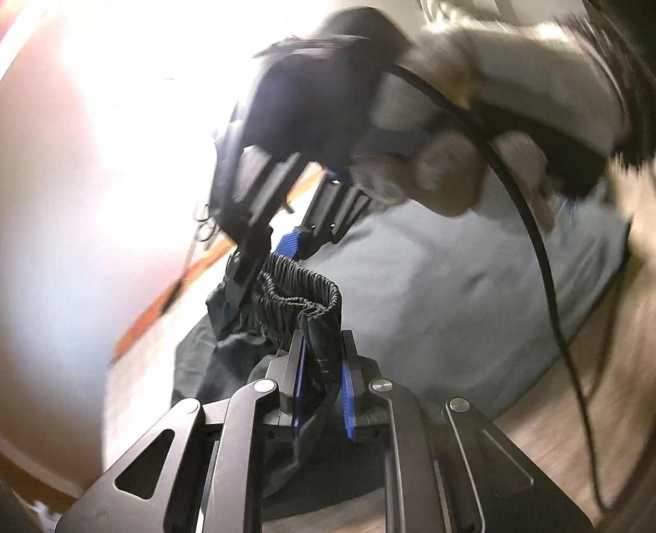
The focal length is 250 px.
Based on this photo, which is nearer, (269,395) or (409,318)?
(269,395)

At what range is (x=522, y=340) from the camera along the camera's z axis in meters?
0.124

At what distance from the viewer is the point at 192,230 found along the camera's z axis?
44.3 centimetres

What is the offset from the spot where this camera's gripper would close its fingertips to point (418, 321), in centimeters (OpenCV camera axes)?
(7.2, 0.4, 4.9)

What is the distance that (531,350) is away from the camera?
11.8 centimetres

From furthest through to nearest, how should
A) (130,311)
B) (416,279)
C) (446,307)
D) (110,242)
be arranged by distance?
(130,311) → (110,242) → (416,279) → (446,307)

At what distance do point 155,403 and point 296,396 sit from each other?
0.984ft

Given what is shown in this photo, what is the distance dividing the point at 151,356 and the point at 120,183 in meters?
0.313

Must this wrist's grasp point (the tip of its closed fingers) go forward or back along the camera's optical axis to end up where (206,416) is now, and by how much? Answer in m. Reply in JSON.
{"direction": "back", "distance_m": 0.066}

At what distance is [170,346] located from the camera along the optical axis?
0.999ft

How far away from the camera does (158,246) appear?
42.3cm

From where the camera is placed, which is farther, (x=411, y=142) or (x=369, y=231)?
(x=369, y=231)

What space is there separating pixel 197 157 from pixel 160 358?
349 millimetres

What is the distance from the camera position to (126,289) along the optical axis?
41.4 centimetres

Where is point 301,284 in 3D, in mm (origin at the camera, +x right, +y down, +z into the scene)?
(-13, 8, 141)

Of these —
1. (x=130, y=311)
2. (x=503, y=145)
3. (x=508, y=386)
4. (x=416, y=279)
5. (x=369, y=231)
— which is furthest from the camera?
(x=130, y=311)

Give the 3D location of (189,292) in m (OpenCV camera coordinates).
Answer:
(-0.235, 0.038, 0.396)

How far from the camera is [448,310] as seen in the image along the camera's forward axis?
0.568ft

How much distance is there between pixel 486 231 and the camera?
0.688 ft

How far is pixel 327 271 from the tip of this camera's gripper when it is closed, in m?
0.143

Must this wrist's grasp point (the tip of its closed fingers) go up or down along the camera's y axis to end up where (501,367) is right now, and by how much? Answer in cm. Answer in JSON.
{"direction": "down", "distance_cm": 2.7}

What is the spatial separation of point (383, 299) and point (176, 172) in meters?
0.417

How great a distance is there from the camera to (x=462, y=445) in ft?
0.156

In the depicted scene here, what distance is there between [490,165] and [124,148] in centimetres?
51.5

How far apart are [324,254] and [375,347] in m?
0.141

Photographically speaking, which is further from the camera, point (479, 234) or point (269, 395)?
point (479, 234)

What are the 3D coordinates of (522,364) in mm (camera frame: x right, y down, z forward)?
(128, 61, 117)
